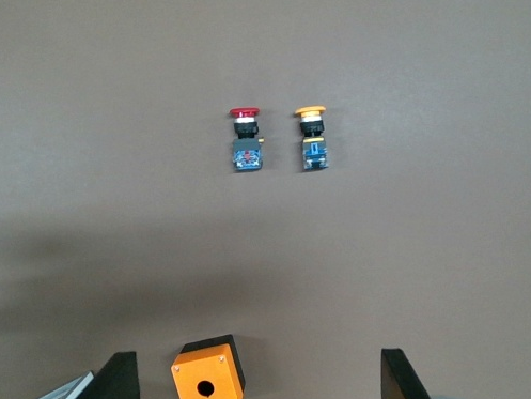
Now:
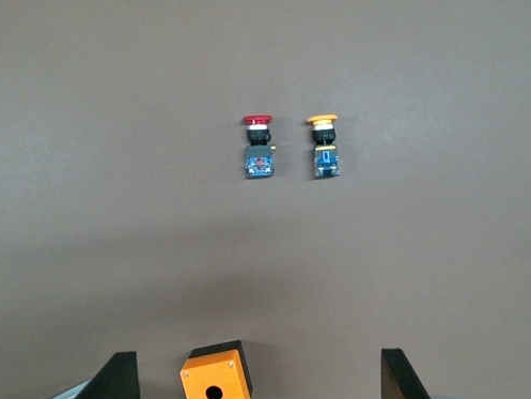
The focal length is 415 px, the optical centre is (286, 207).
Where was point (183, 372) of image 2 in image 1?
[174, 368]
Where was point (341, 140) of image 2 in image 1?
[330, 132]
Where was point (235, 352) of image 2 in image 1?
[226, 346]
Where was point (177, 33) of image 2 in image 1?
[162, 25]
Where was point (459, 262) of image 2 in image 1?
[451, 253]
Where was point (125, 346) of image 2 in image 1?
[120, 343]
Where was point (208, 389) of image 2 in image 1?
[200, 384]
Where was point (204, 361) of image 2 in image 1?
[195, 355]
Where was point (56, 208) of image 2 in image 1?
[44, 204]
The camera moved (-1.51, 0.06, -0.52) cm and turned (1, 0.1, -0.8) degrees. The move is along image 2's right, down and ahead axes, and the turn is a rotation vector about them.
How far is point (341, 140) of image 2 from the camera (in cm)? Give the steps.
Same point in image 1: (330, 132)
Lens distortion: small
Without the rotation = (330, 132) rotated by (-1, -0.1, 0.8) degrees = (330, 140)
Parallax in x = 330 - 341 = -11 px
Pixels from centre = 330 - 286 = 44 px
Depth = (focal length · move right - pixels from centre · move ahead) / parallax = (415 · (-1.51) - 44 · (-0.52)) / (-11) = (-626.65 - (-22.88)) / (-11) = -603.77 / (-11) = 54.9 cm
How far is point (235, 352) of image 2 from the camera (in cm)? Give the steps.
Same point in image 1: (226, 346)
Lens distortion: small
Without the rotation = (226, 346) rotated by (-1, -0.1, 0.8) degrees = (223, 353)
Parallax in x = 223 - 235 = -12 px
Pixels from centre = 223 - 286 = -63 px
Depth = (focal length · move right - pixels from centre · move ahead) / parallax = (415 · (-1.51) - (-63) · (-0.52)) / (-12) = (-626.65 - 32.76) / (-12) = -659.41 / (-12) = 55.0 cm
